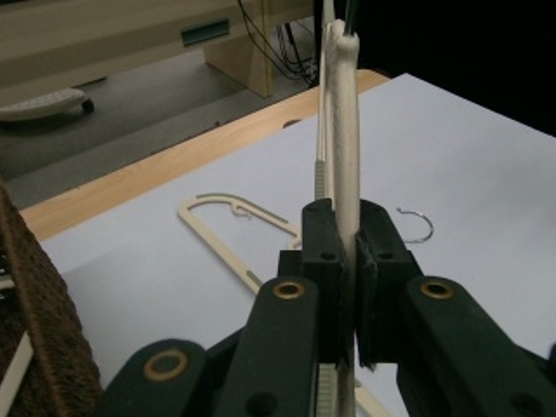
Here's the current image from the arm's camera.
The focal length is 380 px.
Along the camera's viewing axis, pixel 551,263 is 37.0cm out.
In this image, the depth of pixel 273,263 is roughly 39.0cm.
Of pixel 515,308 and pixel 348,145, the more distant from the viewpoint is pixel 515,308.
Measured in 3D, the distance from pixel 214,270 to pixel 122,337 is 10.1cm.
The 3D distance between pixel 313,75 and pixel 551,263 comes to 169.8cm.
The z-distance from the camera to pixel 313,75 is 189.9cm.
